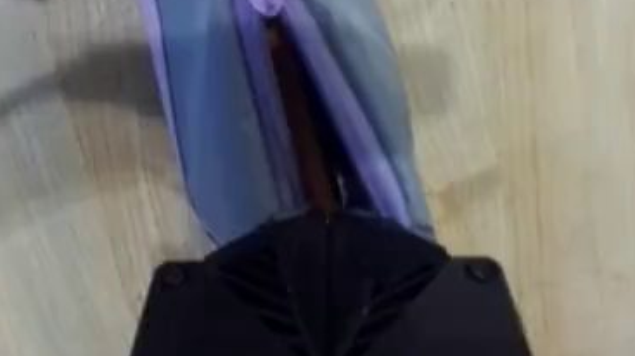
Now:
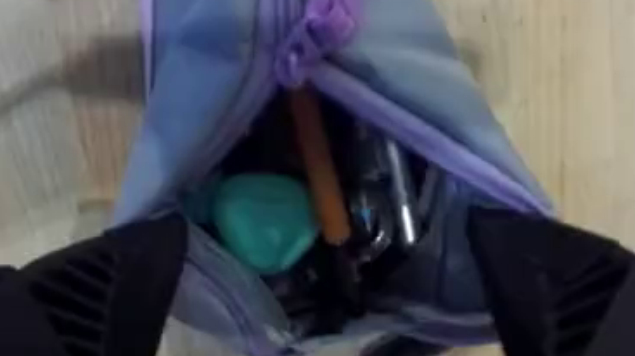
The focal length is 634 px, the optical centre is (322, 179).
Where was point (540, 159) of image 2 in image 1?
[513, 134]
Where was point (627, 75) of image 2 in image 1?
[589, 50]
